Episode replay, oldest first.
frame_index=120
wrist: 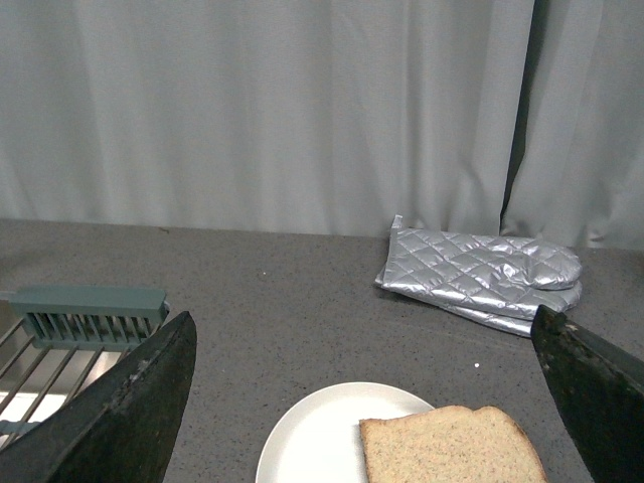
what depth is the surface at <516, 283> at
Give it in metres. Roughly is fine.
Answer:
0.52
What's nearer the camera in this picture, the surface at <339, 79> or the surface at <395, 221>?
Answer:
surface at <339, 79>
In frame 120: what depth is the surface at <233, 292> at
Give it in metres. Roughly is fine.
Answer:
0.54
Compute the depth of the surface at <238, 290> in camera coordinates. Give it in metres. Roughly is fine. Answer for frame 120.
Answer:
0.54
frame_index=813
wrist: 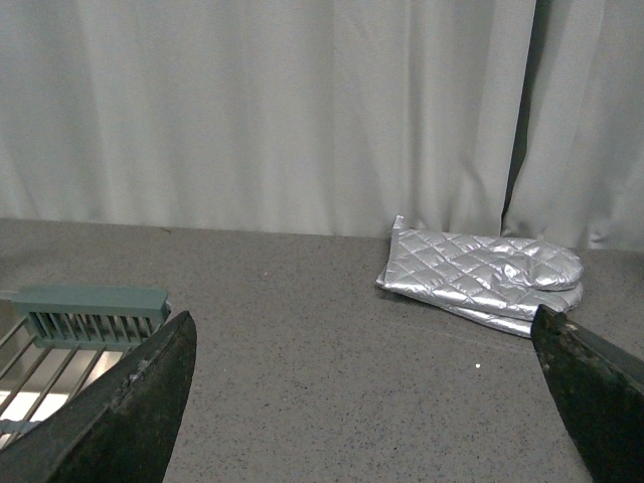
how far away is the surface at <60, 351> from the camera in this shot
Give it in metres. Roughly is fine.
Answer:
0.47
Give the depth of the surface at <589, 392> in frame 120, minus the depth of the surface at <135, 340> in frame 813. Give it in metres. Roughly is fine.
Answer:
-0.40
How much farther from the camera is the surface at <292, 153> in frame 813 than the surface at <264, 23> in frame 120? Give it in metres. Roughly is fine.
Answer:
0.09
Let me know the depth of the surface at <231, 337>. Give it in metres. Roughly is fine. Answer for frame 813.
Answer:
0.47
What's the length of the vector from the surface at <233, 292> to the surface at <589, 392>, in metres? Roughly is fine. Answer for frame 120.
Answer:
0.49
